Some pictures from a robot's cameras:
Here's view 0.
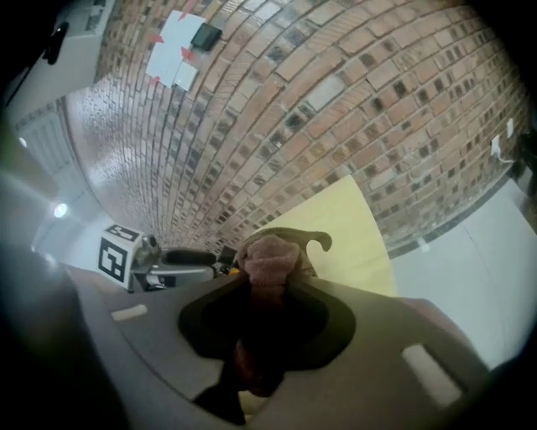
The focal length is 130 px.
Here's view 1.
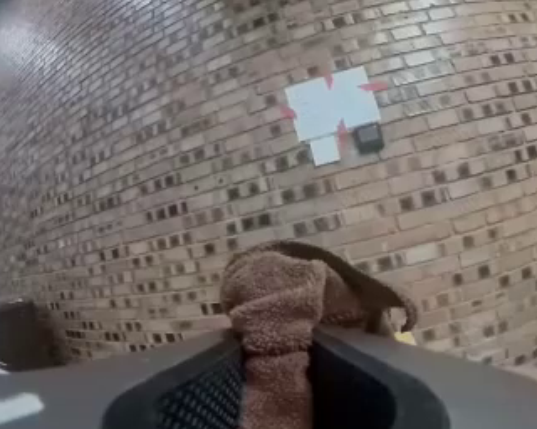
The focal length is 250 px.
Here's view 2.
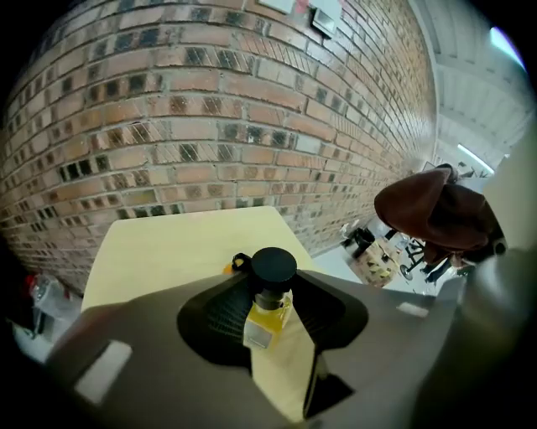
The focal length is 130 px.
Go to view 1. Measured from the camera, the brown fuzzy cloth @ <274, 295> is 4.0 inches away.
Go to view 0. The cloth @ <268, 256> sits 3.7 inches from the camera.
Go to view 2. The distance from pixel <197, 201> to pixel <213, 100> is 11.7 inches.
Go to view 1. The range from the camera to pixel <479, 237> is 27.8 inches.
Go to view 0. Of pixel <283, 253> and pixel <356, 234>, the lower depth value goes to pixel <283, 253>.
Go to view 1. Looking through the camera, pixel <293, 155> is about 34.6 inches away.
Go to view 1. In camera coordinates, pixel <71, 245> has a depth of 49.2 inches.
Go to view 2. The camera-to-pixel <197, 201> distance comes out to 14.8 inches.
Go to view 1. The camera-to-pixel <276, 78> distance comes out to 34.8 inches.
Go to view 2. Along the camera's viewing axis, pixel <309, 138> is 15.9 inches out.
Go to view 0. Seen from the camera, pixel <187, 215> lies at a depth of 34.4 inches.
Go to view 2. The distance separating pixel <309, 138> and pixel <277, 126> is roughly 5.3 inches.
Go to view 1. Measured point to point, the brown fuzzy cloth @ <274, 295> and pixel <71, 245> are 63.5 inches apart.
